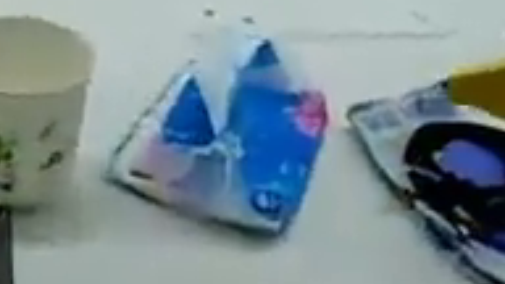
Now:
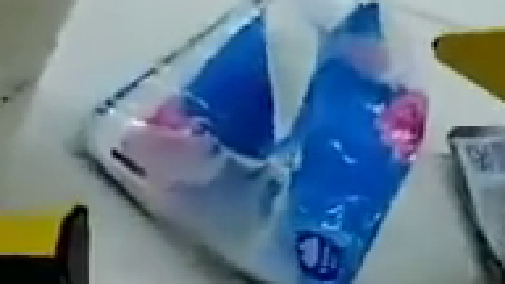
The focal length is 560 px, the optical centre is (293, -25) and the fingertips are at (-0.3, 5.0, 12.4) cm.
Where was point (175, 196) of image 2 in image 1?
[172, 188]
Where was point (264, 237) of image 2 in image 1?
[229, 196]
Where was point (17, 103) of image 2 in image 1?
[69, 158]
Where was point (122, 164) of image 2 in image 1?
[137, 177]
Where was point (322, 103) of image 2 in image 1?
[249, 114]
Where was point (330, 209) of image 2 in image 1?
[270, 174]
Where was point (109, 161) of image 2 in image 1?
[127, 178]
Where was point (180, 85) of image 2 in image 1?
[159, 125]
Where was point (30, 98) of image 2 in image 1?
[75, 153]
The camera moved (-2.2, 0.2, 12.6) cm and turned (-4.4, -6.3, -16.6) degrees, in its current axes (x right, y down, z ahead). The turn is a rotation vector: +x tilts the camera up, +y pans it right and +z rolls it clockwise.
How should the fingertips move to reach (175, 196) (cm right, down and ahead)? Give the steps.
Same point in image 1: (172, 188)
Lens distortion: noticeable, but triangulation still works here
Without the rotation = (172, 188) rotated by (4.4, 6.3, 16.6) degrees = (190, 104)
Disparity in y = 104 − 196 = -92 px
Pixels from centre = 104 − (-25) = 129 px
Depth = (focal length × move down − pixels from centre × move ahead) / disparity = (560 × 0.2 − 129 × 12.6) / (-92) = (112 − 1625.4) / (-92) = -1513.4 / (-92) = 16.4 cm
Right of the camera ≈ -3.8 cm
Down from the camera ≈ 7.0 cm
Offset = (right, down, depth) − fingertips = (-3.8, 7.0, 16.4) − (-0.3, 5.0, 12.4) = (-3.5, 2.0, 4.0) cm
Is that point where the fingertips would close? no
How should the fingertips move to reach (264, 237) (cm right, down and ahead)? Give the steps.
Same point in image 1: (229, 196)
Lens distortion: noticeable, but triangulation still works here
Without the rotation = (229, 196) rotated by (4.4, 6.3, 16.6) degrees = (239, 128)
Disparity in y = 128 − 237 = -109 px
Pixels from centre = 128 − (-25) = 153 px
Depth = (focal length × move down − pixels from centre × move ahead) / disparity = (560 × 0.2 − 153 × 12.6) / (-109) = (112 − 1927.8) / (-109) = -1815.8 / (-109) = 16.7 cm
Right of the camera ≈ -0.9 cm
Down from the camera ≈ 8.5 cm
Offset = (right, down, depth) − fingertips = (-0.9, 8.5, 16.7) − (-0.3, 5.0, 12.4) = (-0.6, 3.5, 4.3) cm
Is that point where the fingertips would close? no
